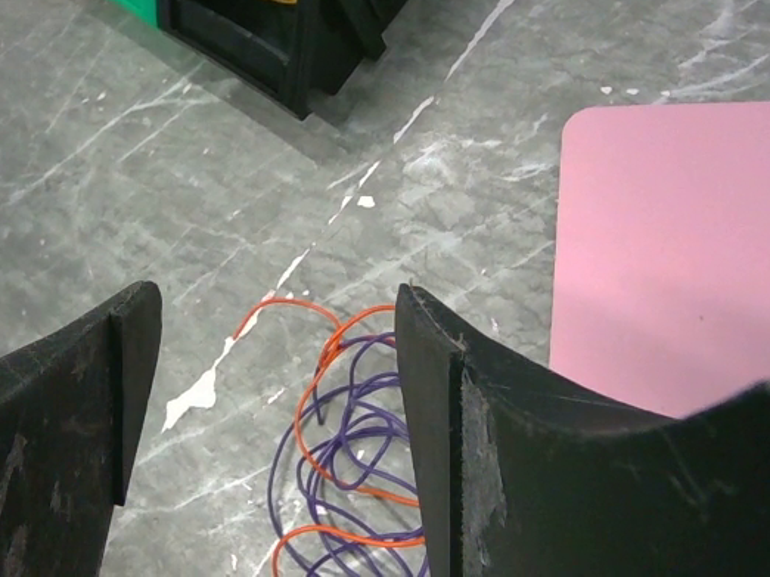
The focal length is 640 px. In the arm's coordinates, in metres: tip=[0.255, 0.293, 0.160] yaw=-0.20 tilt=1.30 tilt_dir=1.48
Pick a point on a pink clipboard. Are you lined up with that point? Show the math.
Pink clipboard: at (733, 256)
Going straight down, the gripper lands at: (419, 391)
Offset right in the image ≈ 0.128 m
Offset up in the image ≈ 0.043 m
Image right, in the arm's axes = (cos(yaw), sin(yaw)) = (cos(-0.20), sin(-0.20)) = (0.980, -0.199)
Image up, in the arm's axes = (-sin(yaw), cos(yaw)) = (0.199, 0.980)
Move = offset right × image right + offset up × image up = 0.128 × (0.980, -0.199) + 0.043 × (0.199, 0.980) = (0.134, 0.017) m
New position = tip + move = (0.255, 0.293) + (0.134, 0.017) = (0.389, 0.310) m
Distance to move = √(0.134² + 0.017²) = 0.135 m
Lined up (within 0.02 m)? 0.135 ≥ 0.02, so no
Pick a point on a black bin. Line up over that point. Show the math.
Black bin: at (295, 46)
Going straight down, the gripper lands at: (419, 391)
Offset right in the image ≈ -0.034 m
Offset up in the image ≈ 0.150 m
Image right, in the arm's axes = (cos(yaw), sin(yaw)) = (cos(-0.20), sin(-0.20)) = (0.980, -0.199)
Image up, in the arm's axes = (-sin(yaw), cos(yaw)) = (0.199, 0.980)
Move = offset right × image right + offset up × image up = -0.034 × (0.980, -0.199) + 0.150 × (0.199, 0.980) = (-0.003, 0.154) m
New position = tip + move = (0.255, 0.293) + (-0.003, 0.154) = (0.252, 0.447) m
Distance to move = √((-0.003)² + 0.154²) = 0.154 m
Already lined up (within 0.02 m)? 0.154 ≥ 0.02, so no
